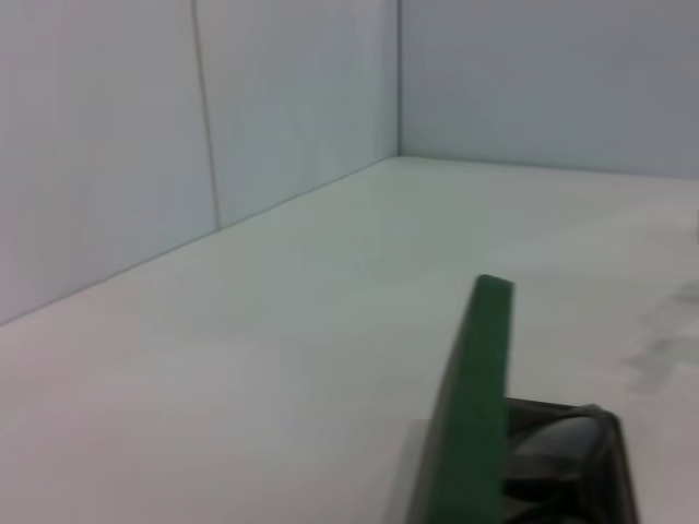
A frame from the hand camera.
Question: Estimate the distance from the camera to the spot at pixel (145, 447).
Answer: 31.5 cm

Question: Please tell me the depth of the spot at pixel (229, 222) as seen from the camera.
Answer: 61.9 cm

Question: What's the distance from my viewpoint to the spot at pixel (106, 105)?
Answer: 47.2 cm

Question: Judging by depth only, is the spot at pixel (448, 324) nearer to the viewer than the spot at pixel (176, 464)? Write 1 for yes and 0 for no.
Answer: 0

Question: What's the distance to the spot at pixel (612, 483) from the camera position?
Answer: 27.2 cm

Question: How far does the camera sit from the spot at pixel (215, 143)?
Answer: 58.0 cm

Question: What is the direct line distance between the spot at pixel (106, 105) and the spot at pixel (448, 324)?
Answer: 28.2 cm

